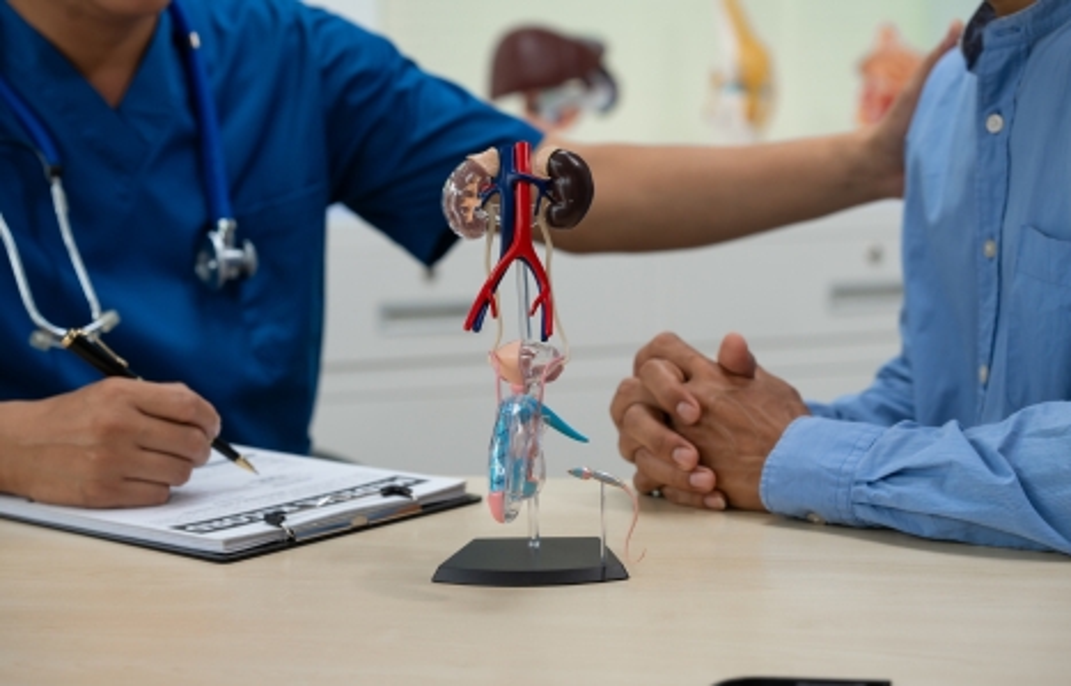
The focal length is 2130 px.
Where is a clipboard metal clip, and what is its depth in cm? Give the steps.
Position in the image: (345, 521)
Edges: (264, 521), (416, 501)
Apparent size = sqrt((416 - 264)^2 + (521 - 501)^2) = 153 px
Actual size: about 8.8 cm
Depth = focal length * actual size / apparent size = 2130 * 8.8 / 153 = 122.5 cm
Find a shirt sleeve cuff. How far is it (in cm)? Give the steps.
Position in the image: (817, 469)
Edges: (778, 512), (861, 423)
Apparent size = sqrt((861 - 778)^2 + (512 - 423)^2) = 122 px
Actual size: about 7.1 cm
Depth = focal length * actual size / apparent size = 2130 * 7.1 / 122 = 124.0 cm
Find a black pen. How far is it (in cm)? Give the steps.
Position in the image: (124, 370)
Edges: (67, 331), (255, 471)
Apparent size = sqrt((255 - 67)^2 + (471 - 331)^2) = 234 px
Actual size: about 14.7 cm
Depth = focal length * actual size / apparent size = 2130 * 14.7 / 234 = 133.8 cm
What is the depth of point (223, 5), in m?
1.62
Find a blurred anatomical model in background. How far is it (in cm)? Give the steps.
Position in the image: (551, 76)
Edges: (494, 56), (615, 99)
Apparent size = sqrt((615 - 494)^2 + (99 - 56)^2) = 128 px
Actual size: about 14.5 cm
Depth = focal length * actual size / apparent size = 2130 * 14.5 / 128 = 241.3 cm
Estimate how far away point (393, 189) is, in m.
1.66
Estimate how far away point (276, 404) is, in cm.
158.8
